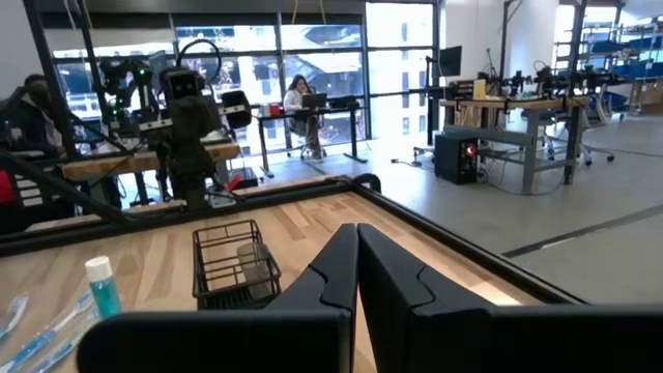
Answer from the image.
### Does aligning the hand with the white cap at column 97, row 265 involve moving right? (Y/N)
N

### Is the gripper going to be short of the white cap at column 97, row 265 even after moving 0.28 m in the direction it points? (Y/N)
N

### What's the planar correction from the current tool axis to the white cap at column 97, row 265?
left 0.261 m, then down 0.155 m

